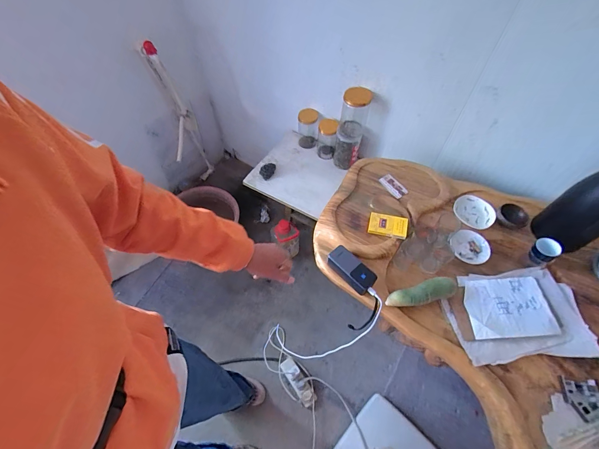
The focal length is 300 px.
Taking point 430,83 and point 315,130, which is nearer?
point 430,83

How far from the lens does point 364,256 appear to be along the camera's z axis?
81.0 cm

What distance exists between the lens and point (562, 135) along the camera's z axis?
82.6 cm

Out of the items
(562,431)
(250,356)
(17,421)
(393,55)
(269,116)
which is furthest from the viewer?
(269,116)

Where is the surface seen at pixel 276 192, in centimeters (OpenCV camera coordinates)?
(-9.6, -13.3, 120.7)

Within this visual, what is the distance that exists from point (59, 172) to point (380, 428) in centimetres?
129.1

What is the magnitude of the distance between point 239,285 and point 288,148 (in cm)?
71.0

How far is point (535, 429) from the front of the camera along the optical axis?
62.4 centimetres

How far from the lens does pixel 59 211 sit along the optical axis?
0.729ft

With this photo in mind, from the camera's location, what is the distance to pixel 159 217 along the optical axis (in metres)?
0.419

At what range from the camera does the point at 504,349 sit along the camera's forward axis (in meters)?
0.687

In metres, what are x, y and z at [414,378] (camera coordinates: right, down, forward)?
(0.474, 0.638, 1.222)

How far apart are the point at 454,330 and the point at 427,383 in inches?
24.91

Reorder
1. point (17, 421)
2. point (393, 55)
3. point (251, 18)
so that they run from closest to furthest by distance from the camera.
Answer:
point (17, 421), point (393, 55), point (251, 18)

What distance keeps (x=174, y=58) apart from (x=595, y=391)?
1.839m

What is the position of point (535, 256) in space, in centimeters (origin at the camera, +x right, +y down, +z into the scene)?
(60.6, 8.3, 75.9)

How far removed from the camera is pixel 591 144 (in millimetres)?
798

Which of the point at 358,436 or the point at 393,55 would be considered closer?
the point at 393,55

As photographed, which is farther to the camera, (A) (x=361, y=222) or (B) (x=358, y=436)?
(B) (x=358, y=436)

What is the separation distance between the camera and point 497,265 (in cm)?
79.7

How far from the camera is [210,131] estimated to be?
5.453 feet

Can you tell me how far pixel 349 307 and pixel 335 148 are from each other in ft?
2.370

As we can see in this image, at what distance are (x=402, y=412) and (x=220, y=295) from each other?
927 millimetres
